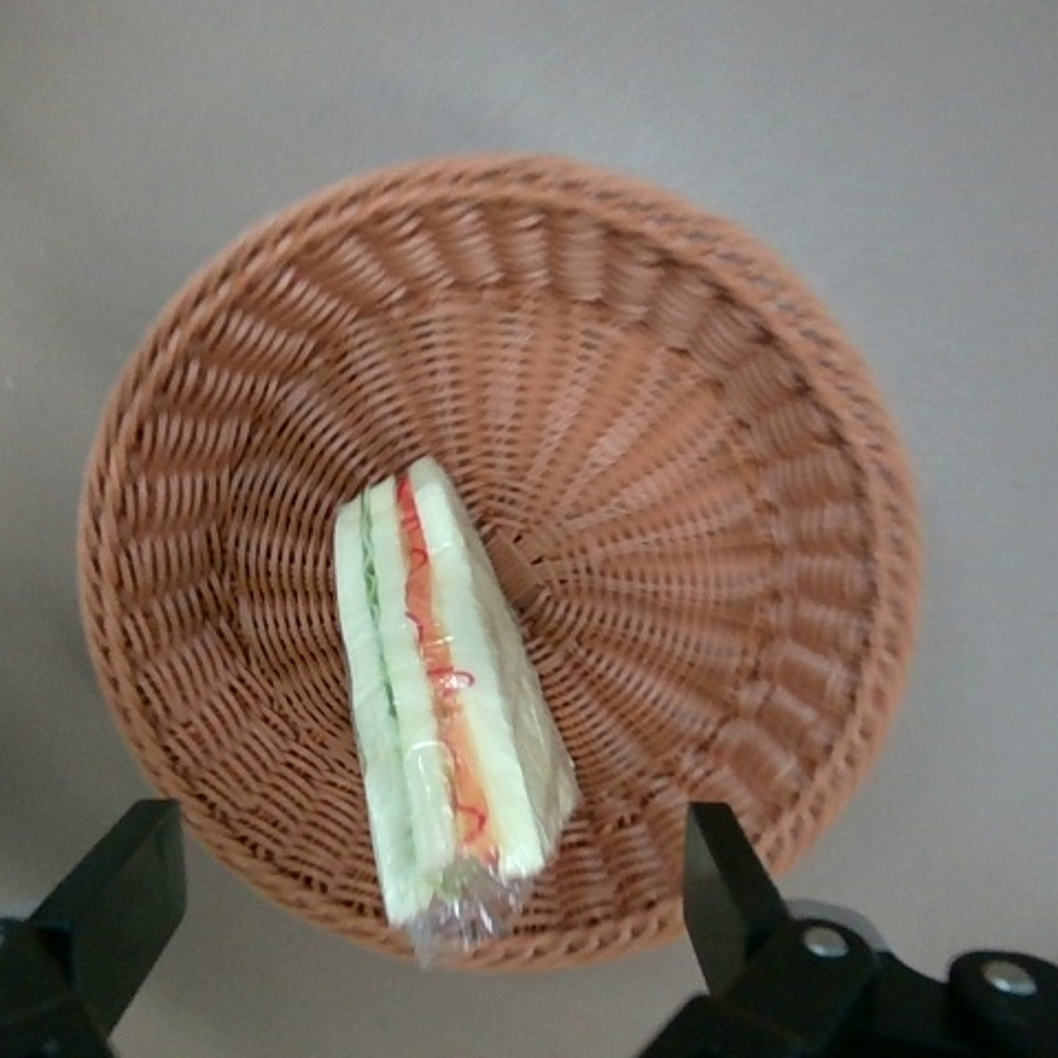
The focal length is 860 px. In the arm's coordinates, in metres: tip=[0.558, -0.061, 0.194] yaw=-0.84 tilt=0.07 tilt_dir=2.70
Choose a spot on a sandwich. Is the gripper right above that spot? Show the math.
Sandwich: at (441, 704)
Where the gripper would land: (485, 637)
Gap right in the picture ≈ -0.012 m
Gap up in the picture ≈ -0.016 m
Picture right, in the arm's axes = (cos(yaw), sin(yaw)) = (cos(-0.84), sin(-0.84)) = (0.667, -0.745)
Picture up, in the arm's axes = (-sin(yaw), cos(yaw)) = (0.745, 0.667)
Move = gap right × picture right + gap up × picture up = -0.012 × (0.667, -0.745) + (-0.016) × (0.745, 0.667) = (-0.020, -0.002) m
New position = tip + move = (0.558, -0.061) + (-0.020, -0.002) = (0.538, -0.063) m
Distance to move = √((-0.020)² + (-0.002)²) = 0.02010 m
Lined up (within 0.02 m)? 0.02010 ≥ 0.02, so no
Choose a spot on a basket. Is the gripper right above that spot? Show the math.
Basket: at (719, 397)
Where the gripper would land: (485, 637)
Gap right in the picture ≈ 0.084 m
Gap up in the picture ≈ 0.074 m
Picture right, in the arm's axes = (cos(yaw), sin(yaw)) = (cos(-0.84), sin(-0.84)) = (0.667, -0.745)
Picture up, in the arm's axes = (-sin(yaw), cos(yaw)) = (0.745, 0.667)
Move = gap right × picture right + gap up × picture up = 0.084 × (0.667, -0.745) + 0.074 × (0.745, 0.667) = (0.111, -0.013) m
New position = tip + move = (0.558, -0.061) + (0.111, -0.013) = (0.669, -0.074) m
Distance to move = √(0.111² + (-0.013)²) = 0.112 m
Lined up (within 0.02 m)? 0.112 ≥ 0.02, so no
